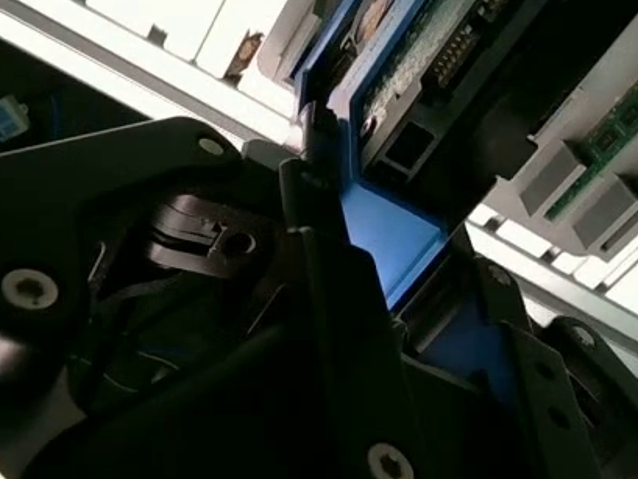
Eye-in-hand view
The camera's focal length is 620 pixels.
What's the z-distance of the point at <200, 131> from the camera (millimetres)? 113 millimetres
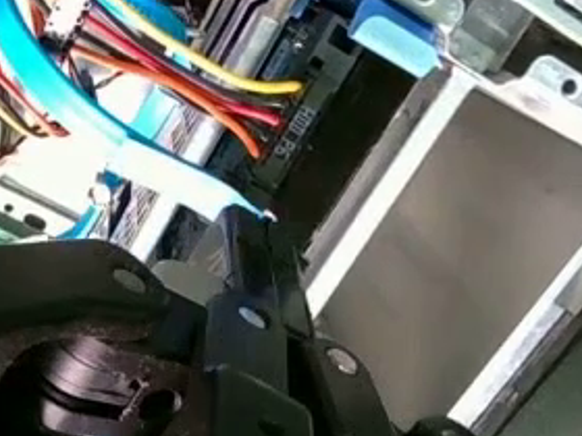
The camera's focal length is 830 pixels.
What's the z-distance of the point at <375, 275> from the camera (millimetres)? 313 millimetres
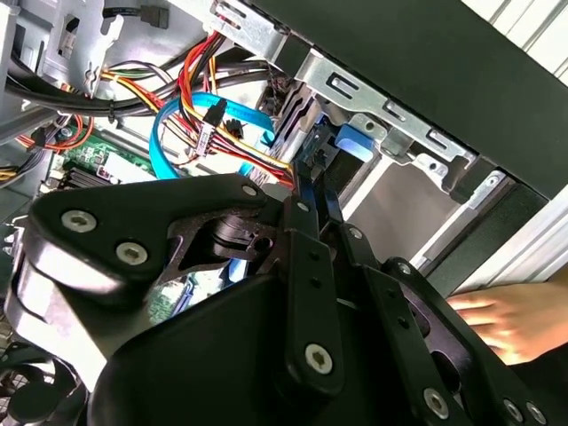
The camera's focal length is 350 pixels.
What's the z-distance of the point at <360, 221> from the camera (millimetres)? 291 millimetres
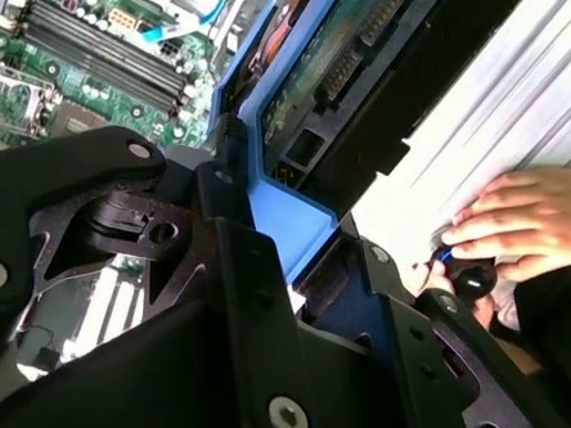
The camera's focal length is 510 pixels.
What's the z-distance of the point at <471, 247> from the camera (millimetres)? 491 millimetres
